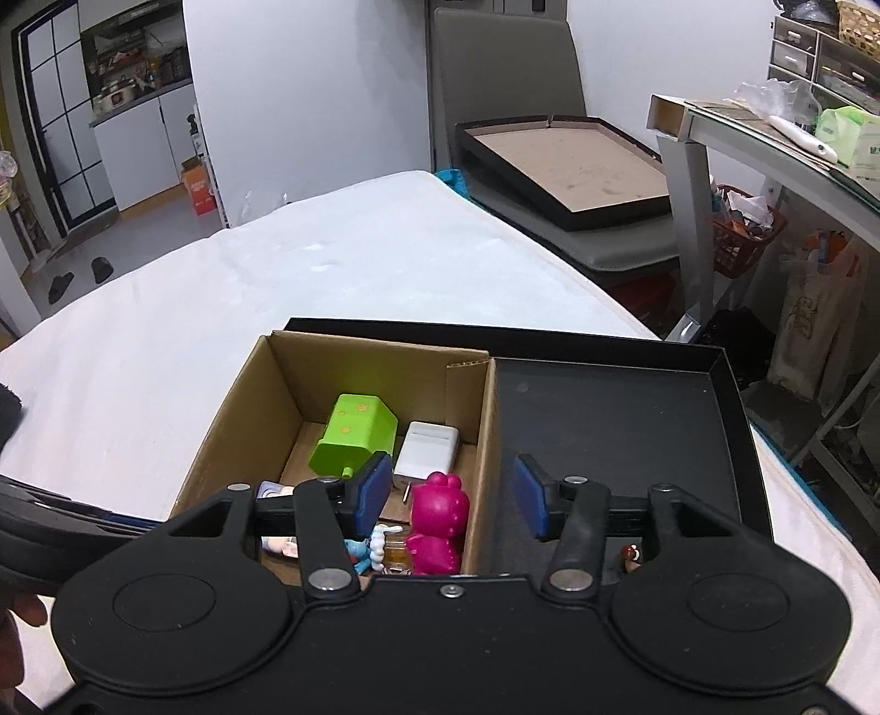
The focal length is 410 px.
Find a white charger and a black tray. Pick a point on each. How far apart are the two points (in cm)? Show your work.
White charger: pixel (427, 449), depth ≈ 27.3 cm
Black tray: pixel (604, 428), depth ≈ 31.0 cm
Offset in the image plane ≈ 13.9 cm
Depth offset = 31.0 − 27.3 = 3.7 cm
Straight-line distance = √(offset in the image plane² + depth offset²) = √(13.9² + 3.7²) = 14.4 cm
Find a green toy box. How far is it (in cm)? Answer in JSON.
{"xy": [355, 434], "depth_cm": 24.6}
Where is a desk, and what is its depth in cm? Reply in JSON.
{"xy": [769, 154], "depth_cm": 22.5}
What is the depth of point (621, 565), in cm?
23.5
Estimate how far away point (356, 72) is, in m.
1.235
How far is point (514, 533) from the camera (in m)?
0.259
